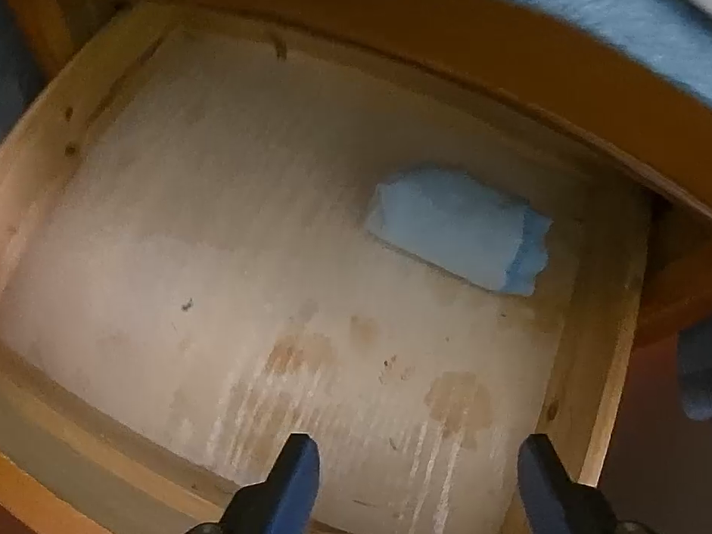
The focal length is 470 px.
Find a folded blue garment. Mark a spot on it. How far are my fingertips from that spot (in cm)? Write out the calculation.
Where the fingertips would meet: pixel (423, 453), depth ≈ 12.9 cm
Folded blue garment: pixel (460, 234), depth ≈ 23.3 cm
Ahead = object depth − fingertip depth = 23.3 − 12.9 = 10.4 cm
Right of the fingertips ≈ 2.0 cm
Down from the fingertips ≈ -8.2 cm
Distance = √(ahead² + right² + down²) = √(10.4² + 2.0² + (-8.2)²) = 13.4 cm
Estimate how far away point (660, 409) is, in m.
0.334
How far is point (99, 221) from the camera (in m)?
0.231
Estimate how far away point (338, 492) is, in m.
0.220
